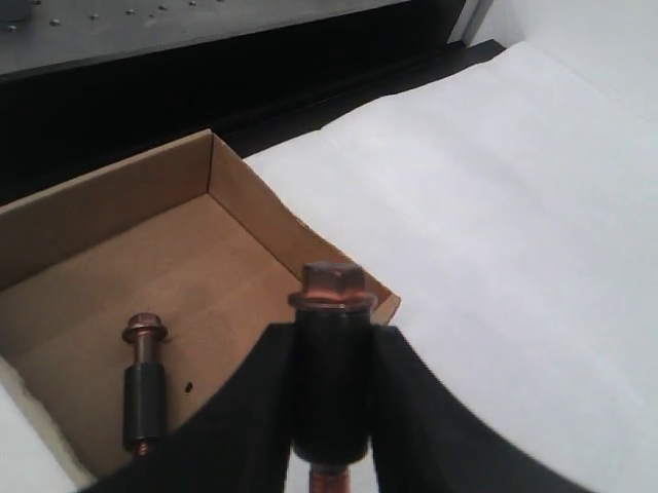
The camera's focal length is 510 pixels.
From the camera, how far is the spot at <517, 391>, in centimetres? 30.2 centimetres
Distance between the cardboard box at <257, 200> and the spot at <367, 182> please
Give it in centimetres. 11.6 centimetres
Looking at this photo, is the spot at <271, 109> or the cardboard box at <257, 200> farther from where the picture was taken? the spot at <271, 109>
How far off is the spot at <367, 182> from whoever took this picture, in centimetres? 38.5 centimetres
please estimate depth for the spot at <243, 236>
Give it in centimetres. 31.4 centimetres
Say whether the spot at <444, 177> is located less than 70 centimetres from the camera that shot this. yes
